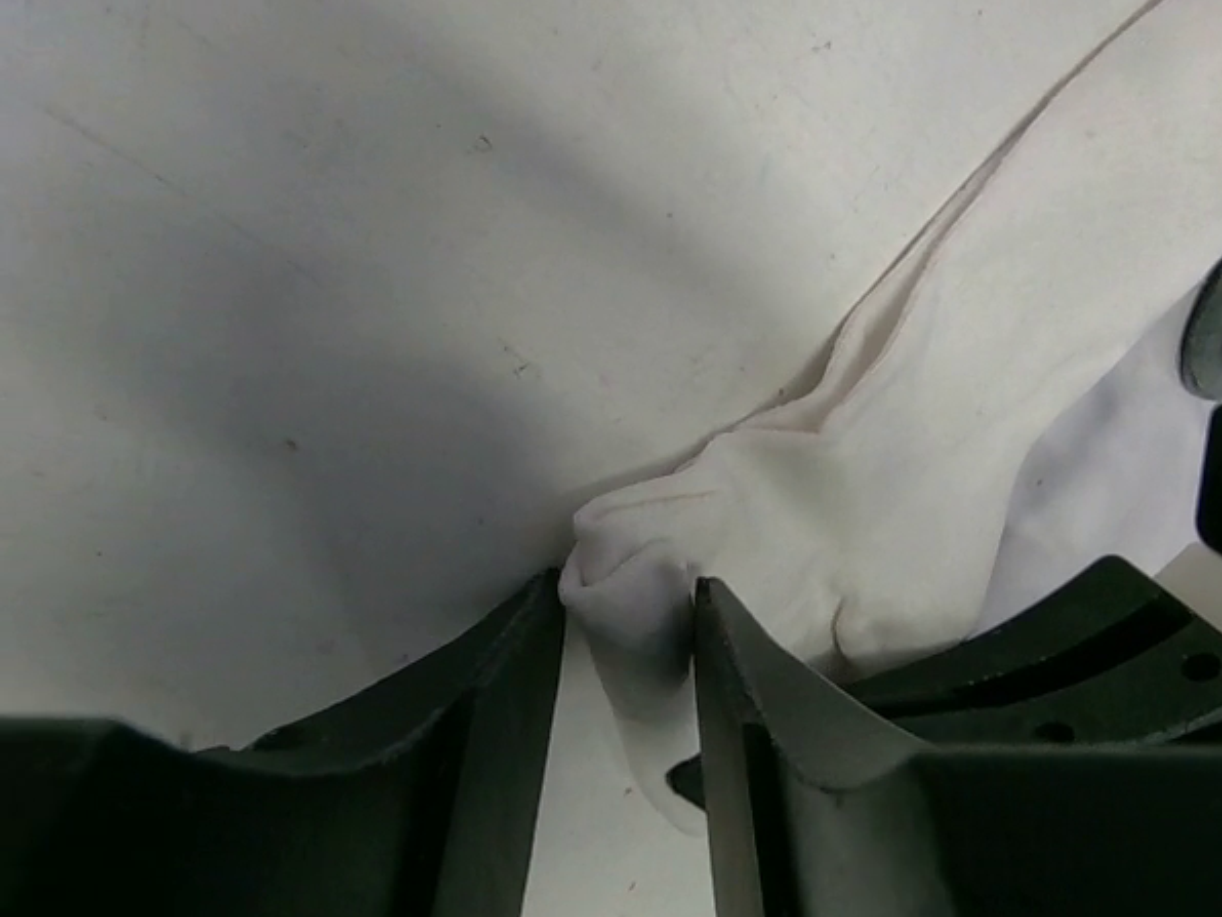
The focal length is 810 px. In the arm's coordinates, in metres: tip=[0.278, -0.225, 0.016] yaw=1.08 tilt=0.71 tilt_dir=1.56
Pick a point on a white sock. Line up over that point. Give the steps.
White sock: at (849, 509)
Spot straight below the gripper: (621, 590)
Gap right in the image ≈ 0.055 m
Gap up in the image ≈ 0.000 m
Image right, in the arm's axes = (cos(yaw), sin(yaw)) = (cos(1.08), sin(1.08)) = (0.471, 0.882)
Image up, in the arm's axes = (-sin(yaw), cos(yaw)) = (-0.882, 0.471)
Move = gap right × image right + gap up × image up = 0.055 × (0.471, 0.882) + 0.000 × (-0.882, 0.471) = (0.026, 0.049) m
Target = tip + move = (0.278, -0.225) + (0.026, 0.049) = (0.304, -0.176) m
Distance to move = √(0.026² + 0.049²) = 0.055 m
Lined up to begin with (within 0.02 m)? 0.055 ≥ 0.02, so no
